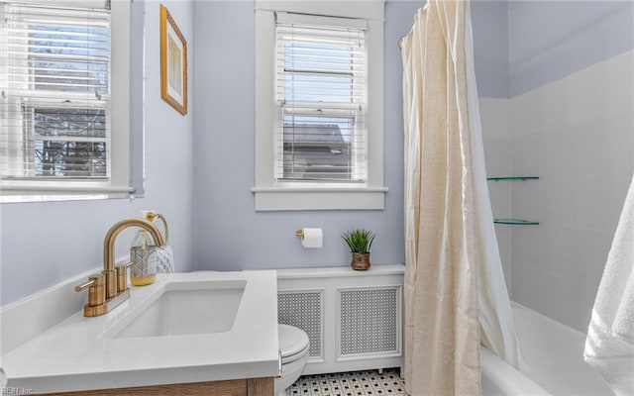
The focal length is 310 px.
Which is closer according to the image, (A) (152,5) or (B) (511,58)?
(A) (152,5)

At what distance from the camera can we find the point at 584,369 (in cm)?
139

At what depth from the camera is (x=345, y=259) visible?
6.32ft

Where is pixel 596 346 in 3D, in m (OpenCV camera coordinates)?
(0.57, 0.30, 0.63)

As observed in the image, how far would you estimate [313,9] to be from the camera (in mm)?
1886

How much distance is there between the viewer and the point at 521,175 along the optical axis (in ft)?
6.47

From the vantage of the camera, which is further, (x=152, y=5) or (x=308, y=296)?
(x=308, y=296)

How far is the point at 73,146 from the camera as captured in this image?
29.6 inches

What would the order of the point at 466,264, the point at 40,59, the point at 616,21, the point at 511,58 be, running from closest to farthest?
1. the point at 40,59
2. the point at 466,264
3. the point at 616,21
4. the point at 511,58

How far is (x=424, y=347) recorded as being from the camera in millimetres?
1420

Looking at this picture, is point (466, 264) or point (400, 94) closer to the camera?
point (466, 264)

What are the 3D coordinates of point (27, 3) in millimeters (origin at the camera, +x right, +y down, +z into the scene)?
(-579, -389, 615)

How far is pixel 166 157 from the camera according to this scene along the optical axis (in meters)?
1.36

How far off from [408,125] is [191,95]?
1.26 metres

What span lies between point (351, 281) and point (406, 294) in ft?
1.03

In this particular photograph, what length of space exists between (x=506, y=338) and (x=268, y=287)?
3.07 feet

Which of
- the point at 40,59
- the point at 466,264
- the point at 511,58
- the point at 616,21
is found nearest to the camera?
the point at 40,59

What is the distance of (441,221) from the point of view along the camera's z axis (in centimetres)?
142

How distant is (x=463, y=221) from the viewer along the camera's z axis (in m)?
1.17

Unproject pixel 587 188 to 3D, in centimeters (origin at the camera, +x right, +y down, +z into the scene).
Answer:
(137, -5, 155)

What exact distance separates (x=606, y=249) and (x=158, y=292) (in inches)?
75.8

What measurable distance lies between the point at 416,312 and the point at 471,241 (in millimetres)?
503

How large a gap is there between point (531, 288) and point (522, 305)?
0.13 metres
